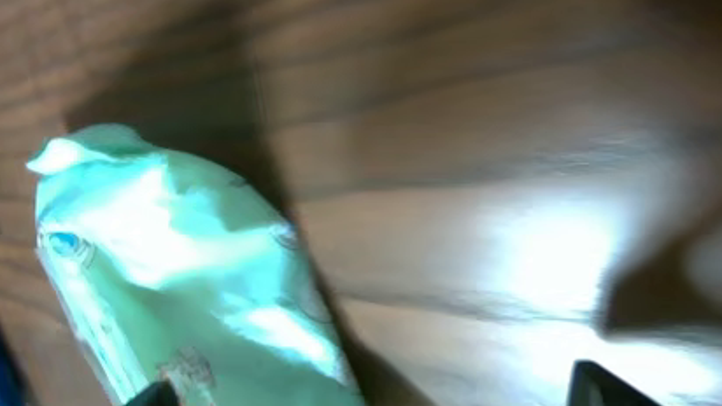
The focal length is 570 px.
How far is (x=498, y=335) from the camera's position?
0.373 feet

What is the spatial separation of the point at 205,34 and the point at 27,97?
78 mm

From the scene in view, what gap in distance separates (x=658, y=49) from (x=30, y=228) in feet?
0.651

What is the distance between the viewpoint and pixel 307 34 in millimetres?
107

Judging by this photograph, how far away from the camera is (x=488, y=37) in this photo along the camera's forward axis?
91mm

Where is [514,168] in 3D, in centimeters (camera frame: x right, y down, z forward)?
(2.6, -0.6, 9.8)

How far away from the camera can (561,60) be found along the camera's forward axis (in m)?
0.086

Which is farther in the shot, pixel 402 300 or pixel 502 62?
pixel 402 300

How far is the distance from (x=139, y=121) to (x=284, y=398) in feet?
0.252

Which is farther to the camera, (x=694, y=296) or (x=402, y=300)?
(x=402, y=300)

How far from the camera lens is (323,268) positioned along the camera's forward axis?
0.131 meters

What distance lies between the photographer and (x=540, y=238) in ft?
0.329

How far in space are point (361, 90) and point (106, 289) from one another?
0.068m

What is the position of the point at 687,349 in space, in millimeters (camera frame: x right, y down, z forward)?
(55, 25, 95)

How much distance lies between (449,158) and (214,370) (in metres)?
0.067

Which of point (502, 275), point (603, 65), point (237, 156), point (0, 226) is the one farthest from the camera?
point (0, 226)

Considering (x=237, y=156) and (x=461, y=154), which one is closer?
(x=461, y=154)

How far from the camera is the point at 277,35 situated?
0.364ft

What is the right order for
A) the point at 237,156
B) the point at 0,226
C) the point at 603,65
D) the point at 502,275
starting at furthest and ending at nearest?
the point at 0,226
the point at 237,156
the point at 502,275
the point at 603,65

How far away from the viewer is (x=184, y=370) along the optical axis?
0.118m

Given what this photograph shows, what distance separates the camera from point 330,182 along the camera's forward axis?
0.393 ft

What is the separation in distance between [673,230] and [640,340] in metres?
0.022

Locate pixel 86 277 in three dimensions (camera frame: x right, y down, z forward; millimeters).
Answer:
(-57, 16, 118)
